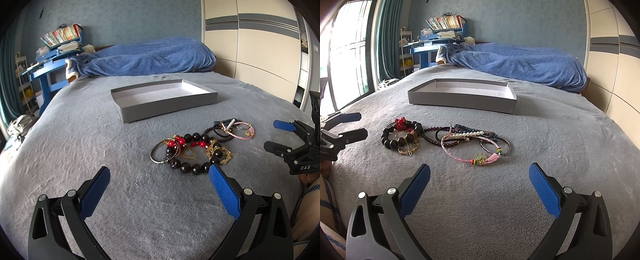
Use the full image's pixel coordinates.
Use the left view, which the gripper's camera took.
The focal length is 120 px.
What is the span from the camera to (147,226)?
95 millimetres

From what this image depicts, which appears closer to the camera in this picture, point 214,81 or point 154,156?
point 154,156

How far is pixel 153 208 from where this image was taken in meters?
0.113

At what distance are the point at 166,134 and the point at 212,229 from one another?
6.73 inches

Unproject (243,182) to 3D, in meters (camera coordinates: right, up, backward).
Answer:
(0.112, -0.067, -0.127)

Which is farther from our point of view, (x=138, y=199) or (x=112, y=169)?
(x=112, y=169)

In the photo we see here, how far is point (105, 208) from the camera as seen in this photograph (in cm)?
10.7

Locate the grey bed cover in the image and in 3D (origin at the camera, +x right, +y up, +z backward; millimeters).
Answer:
(80, 140), at (-160, -16, -211)

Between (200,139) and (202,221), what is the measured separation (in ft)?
0.447

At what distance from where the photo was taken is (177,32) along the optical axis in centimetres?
148.6

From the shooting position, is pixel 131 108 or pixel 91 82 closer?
pixel 131 108

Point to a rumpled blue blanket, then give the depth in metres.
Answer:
(144, 57), 0.909 metres

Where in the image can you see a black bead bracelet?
(192, 168)

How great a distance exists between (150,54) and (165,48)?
20.2 centimetres

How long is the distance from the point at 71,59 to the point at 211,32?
202.5 centimetres

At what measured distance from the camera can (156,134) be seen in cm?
22.3

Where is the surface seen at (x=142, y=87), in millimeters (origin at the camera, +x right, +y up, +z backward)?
(-62, 161, -415)

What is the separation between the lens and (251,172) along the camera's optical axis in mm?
137

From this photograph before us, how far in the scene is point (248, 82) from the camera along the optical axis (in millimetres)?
1165

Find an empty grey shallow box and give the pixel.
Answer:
[170,108]

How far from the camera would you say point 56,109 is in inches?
13.05
